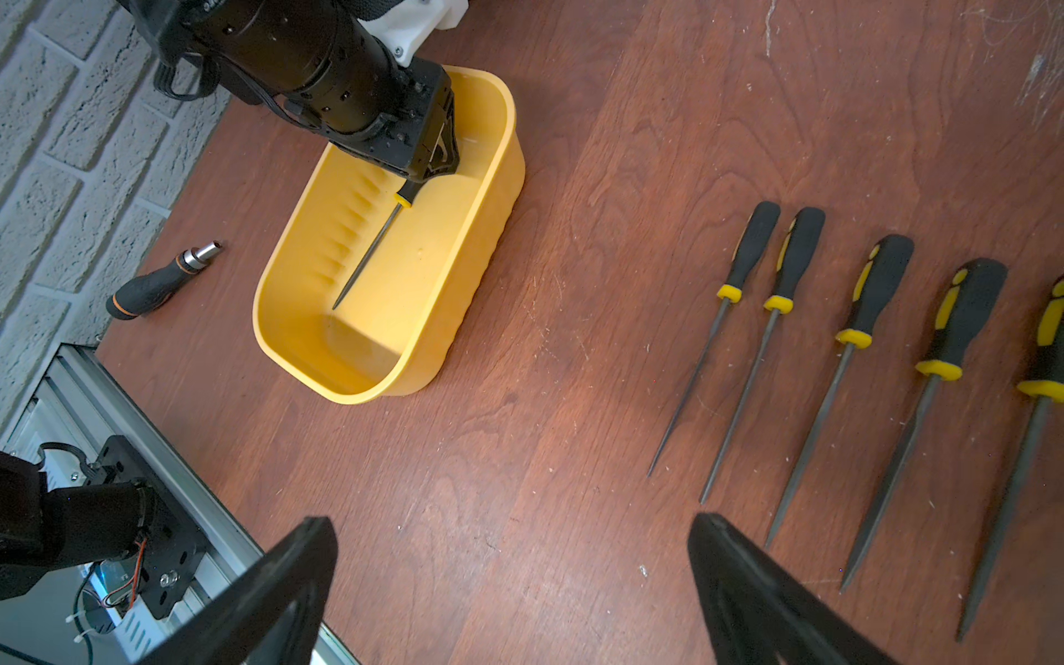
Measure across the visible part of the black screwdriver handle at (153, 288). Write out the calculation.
Physical size ≈ 14.7 cm
Edges: (109, 313), (221, 250)
Size in pixels = √((221 - 109)² + (313 - 250)²) = 129 px
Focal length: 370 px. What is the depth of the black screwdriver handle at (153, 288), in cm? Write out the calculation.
Depth = focal length · physical size / size in pixels = 370 · 14.7 / 129 = 42.2 cm
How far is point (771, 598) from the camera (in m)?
0.072
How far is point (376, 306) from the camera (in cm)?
33.1
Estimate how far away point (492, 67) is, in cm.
35.5
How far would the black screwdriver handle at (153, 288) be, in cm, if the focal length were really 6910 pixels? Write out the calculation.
Depth = focal length · physical size / size in pixels = 6910 · 14.7 / 129 = 787.4 cm
